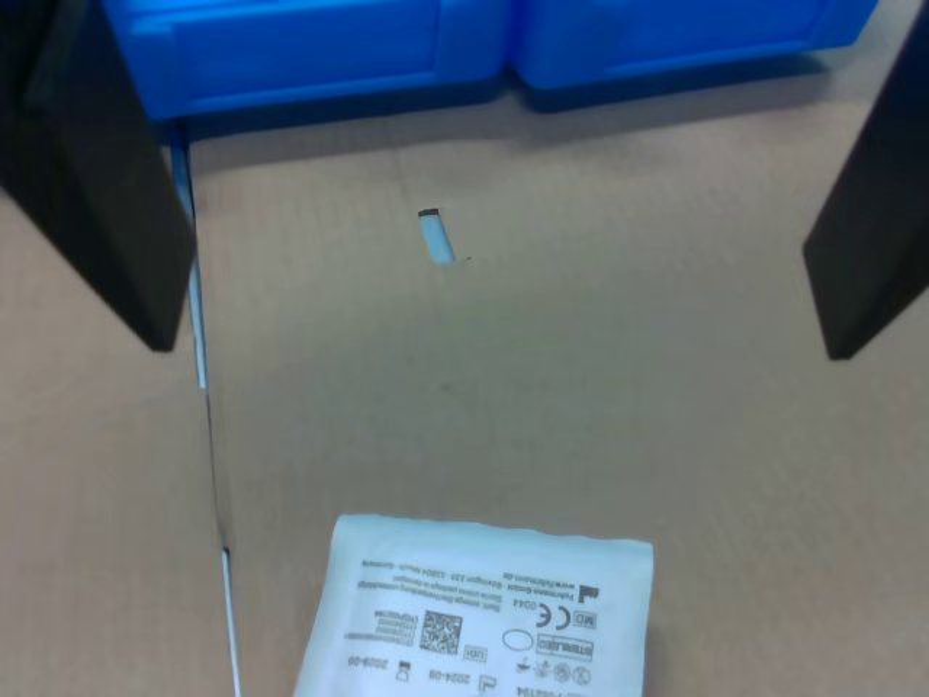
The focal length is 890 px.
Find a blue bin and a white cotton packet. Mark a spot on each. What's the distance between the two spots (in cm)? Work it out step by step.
Blue bin: pixel (569, 42), depth ≈ 33.3 cm
White cotton packet: pixel (437, 609), depth ≈ 19.7 cm
Gap in the image plane ≈ 17.6 cm
Depth gap = 33.3 - 19.7 = 13.6 cm
Distance = √(gap in the image plane² + depth gap²) = √(17.6² + 13.6²) = 22.2 cm
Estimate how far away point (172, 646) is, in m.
0.22
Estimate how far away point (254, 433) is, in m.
0.26
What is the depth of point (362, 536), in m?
0.21
